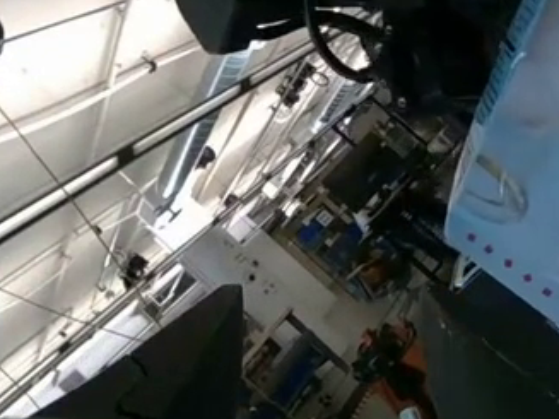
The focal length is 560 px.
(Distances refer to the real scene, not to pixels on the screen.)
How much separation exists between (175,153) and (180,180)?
0.911 feet

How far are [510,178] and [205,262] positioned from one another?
5121 mm

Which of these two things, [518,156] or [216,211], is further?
[216,211]

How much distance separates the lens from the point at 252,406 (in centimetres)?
360.2

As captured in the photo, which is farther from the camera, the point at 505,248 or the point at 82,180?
the point at 82,180

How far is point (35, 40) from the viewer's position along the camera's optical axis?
2974mm

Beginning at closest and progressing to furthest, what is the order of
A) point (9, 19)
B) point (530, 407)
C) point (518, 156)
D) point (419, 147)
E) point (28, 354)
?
point (530, 407) → point (518, 156) → point (9, 19) → point (419, 147) → point (28, 354)

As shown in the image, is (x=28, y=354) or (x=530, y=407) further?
(x=28, y=354)

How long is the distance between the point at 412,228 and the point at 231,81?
1.858 m

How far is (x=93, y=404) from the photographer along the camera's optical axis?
0.203 feet

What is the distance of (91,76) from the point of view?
3566 millimetres

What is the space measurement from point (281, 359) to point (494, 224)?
379.8 cm

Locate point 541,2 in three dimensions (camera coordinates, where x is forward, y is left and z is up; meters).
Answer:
(0.219, -0.104, 0.083)

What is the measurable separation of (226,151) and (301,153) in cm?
71.8

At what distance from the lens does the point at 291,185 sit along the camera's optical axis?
17.177ft

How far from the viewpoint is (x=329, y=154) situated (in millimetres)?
5104

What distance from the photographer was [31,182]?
378.6cm

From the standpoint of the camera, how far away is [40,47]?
9.934ft

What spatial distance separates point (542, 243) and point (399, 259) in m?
4.395

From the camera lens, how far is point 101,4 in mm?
3203

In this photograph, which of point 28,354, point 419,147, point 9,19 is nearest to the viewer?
point 9,19

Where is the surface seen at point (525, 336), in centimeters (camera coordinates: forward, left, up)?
(8.1, -3.6, -1.9)

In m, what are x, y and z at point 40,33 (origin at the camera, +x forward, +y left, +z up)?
(2.959, 1.283, 0.945)
